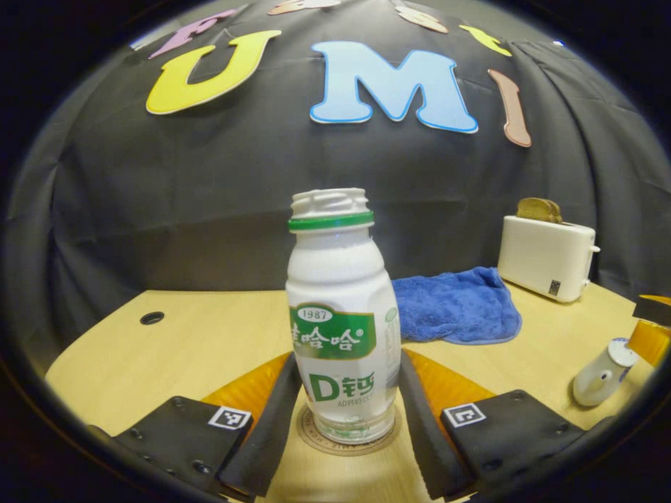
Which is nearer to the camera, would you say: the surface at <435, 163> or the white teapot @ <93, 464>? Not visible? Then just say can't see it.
can't see it
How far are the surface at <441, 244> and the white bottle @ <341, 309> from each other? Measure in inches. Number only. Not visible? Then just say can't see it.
18
